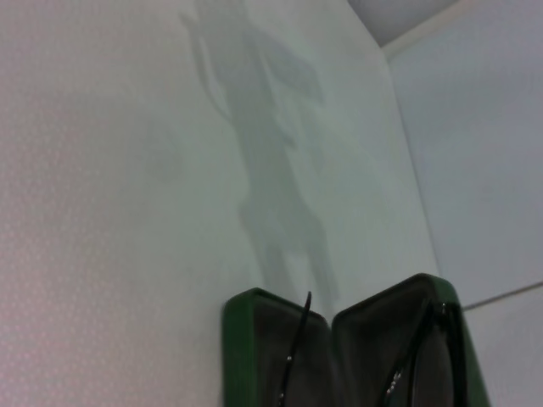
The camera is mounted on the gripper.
Query: Is the surface at column 450, row 22 nearer than 900 millimetres to the camera or not?
Result: yes
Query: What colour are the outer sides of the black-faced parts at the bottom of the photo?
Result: Dark green
Query: Distance of the point @ column 239, row 339 from the lens, in millimetres? No need to be exact.
Result: approx. 199 millimetres
Query: What distance is the surface at column 484, row 316 from the camera at, in millimetres? No need to be exact.
Result: approx. 435 millimetres
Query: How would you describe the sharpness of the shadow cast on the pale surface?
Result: Soft and blurred
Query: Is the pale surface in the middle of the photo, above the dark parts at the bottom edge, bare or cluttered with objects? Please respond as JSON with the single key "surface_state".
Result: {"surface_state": "bare"}
